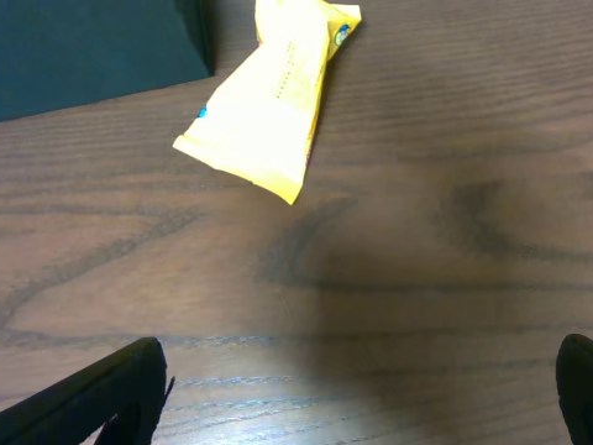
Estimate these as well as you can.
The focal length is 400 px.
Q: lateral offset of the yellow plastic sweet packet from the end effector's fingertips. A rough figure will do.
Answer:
Left by 2 in
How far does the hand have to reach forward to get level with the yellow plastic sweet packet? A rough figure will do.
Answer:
Around 5 in
